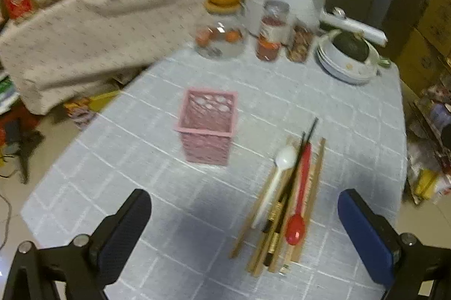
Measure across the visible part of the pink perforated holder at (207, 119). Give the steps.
Actual size ~ 11.6 cm
Edges: (200, 163), (210, 89)
Size in pixels = sqrt((210 - 200)**2 + (163 - 89)**2) = 75 px
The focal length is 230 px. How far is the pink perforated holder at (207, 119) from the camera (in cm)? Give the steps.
Distance = focal length * actual size / size in pixels = 230 * 11.6 / 75 = 35.6 cm
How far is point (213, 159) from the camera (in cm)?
35.3
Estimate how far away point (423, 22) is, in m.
0.802
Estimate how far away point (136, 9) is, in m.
0.552
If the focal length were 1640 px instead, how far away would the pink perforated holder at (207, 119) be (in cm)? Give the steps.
Distance = focal length * actual size / size in pixels = 1640 * 11.6 / 75 = 253.7 cm
